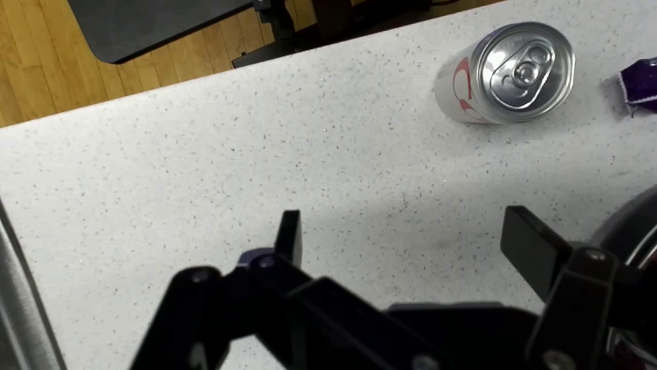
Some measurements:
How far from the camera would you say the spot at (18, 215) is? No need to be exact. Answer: 34 centimeters
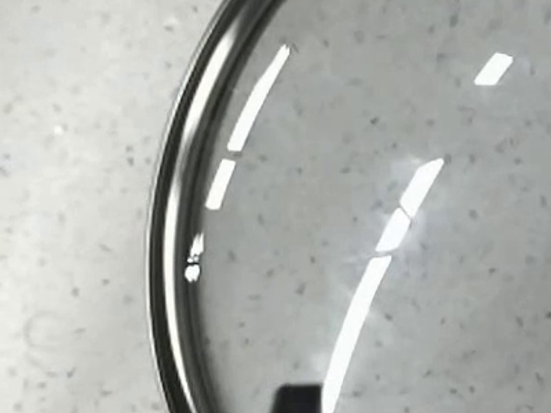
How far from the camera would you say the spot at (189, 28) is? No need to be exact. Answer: 29 centimeters
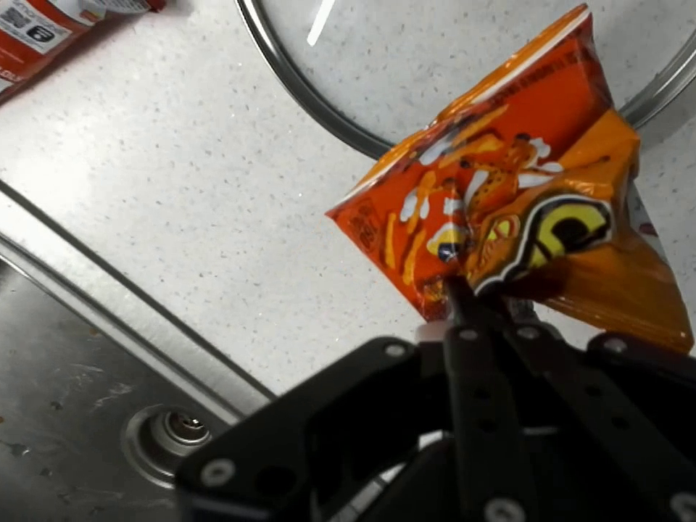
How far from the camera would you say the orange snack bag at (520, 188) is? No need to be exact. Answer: 15 centimeters
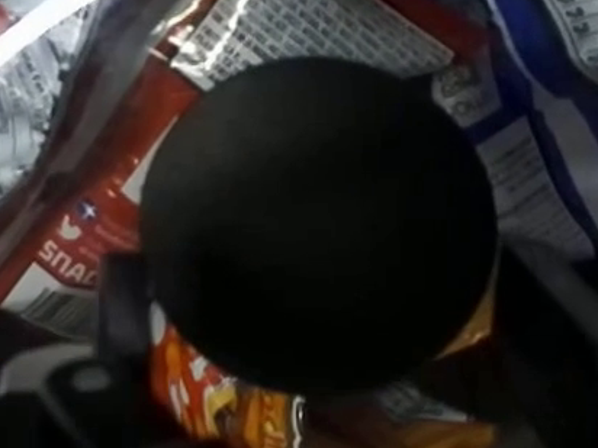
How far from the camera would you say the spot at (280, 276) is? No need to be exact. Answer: 16 centimeters
